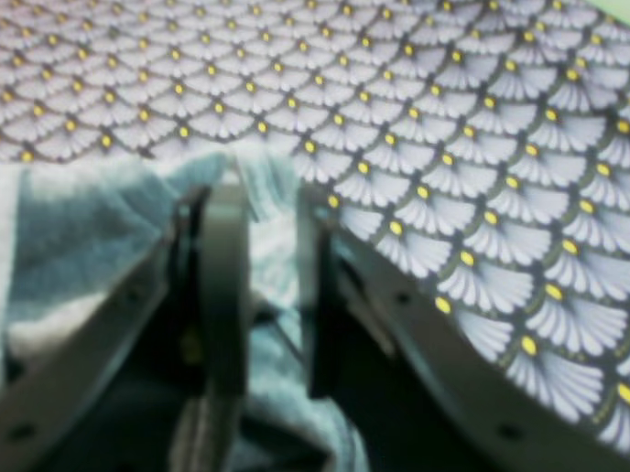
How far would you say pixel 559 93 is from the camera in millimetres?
271

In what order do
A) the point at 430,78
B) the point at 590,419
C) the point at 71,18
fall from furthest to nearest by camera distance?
the point at 71,18, the point at 430,78, the point at 590,419

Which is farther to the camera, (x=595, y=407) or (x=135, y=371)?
(x=595, y=407)

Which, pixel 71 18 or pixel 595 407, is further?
pixel 71 18

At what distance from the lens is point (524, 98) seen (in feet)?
0.885

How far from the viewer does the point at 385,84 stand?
0.282m

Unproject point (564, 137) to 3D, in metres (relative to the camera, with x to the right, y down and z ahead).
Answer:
(0.115, -0.045, 0.248)

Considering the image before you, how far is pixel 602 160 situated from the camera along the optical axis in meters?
0.237

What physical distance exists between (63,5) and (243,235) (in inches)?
13.55

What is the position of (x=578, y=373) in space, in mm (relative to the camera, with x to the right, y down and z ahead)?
(80, 43, 159)

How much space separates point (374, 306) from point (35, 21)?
35.3cm

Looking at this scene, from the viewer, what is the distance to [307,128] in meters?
0.253

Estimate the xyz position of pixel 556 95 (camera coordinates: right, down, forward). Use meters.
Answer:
(0.121, -0.071, 0.270)

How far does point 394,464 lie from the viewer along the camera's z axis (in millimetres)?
76

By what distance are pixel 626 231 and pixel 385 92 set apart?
0.133 meters

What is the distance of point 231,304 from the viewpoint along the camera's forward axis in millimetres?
91

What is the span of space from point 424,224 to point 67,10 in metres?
0.296

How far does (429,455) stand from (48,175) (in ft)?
0.496

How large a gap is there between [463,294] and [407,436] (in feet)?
0.383

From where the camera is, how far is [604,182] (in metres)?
0.226

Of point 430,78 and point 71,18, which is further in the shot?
point 71,18

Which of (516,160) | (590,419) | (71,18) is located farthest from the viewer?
(71,18)

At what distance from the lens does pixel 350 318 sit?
0.086m
